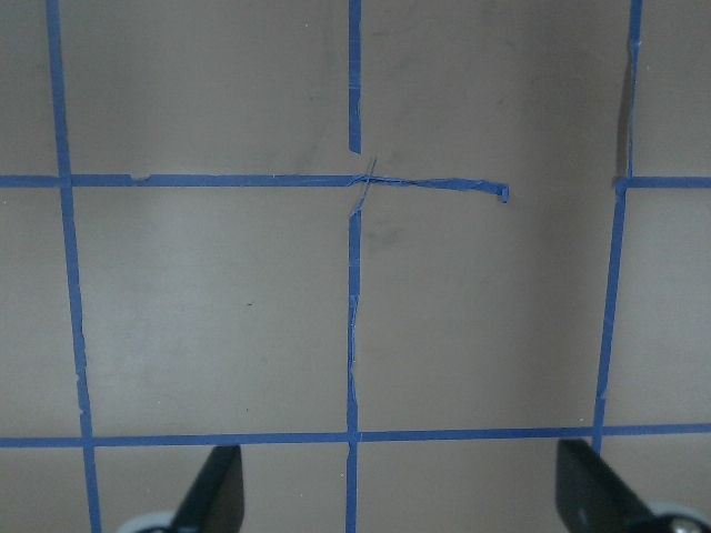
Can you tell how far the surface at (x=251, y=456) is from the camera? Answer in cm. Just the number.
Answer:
49.4
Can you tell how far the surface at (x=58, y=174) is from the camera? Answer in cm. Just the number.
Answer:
43.6
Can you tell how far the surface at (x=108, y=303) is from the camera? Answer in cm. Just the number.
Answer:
45.9
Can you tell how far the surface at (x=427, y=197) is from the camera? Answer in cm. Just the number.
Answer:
45.6
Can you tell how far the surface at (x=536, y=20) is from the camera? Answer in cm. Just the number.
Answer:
43.3
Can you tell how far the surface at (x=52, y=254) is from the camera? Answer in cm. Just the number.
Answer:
44.8
